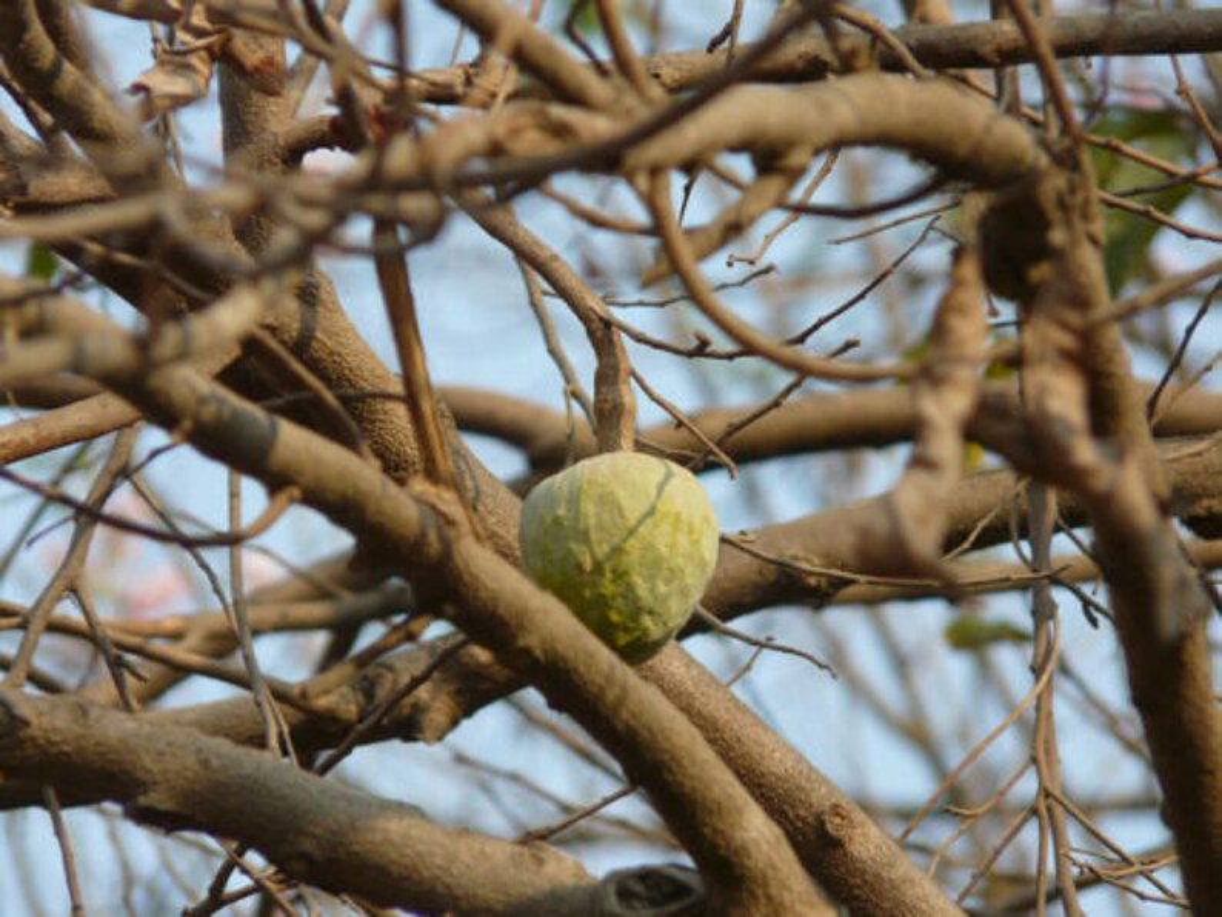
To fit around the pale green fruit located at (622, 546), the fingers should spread 3.0 inches.
